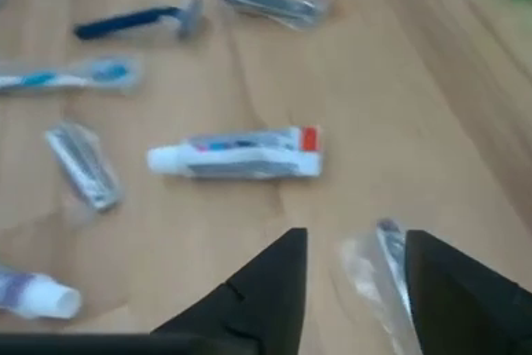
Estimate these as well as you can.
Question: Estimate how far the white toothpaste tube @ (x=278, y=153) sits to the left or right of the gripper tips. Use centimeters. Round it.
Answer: Around 4 centimeters left.

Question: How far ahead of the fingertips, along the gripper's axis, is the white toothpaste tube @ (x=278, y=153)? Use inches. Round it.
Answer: 6 inches from the fingertips.

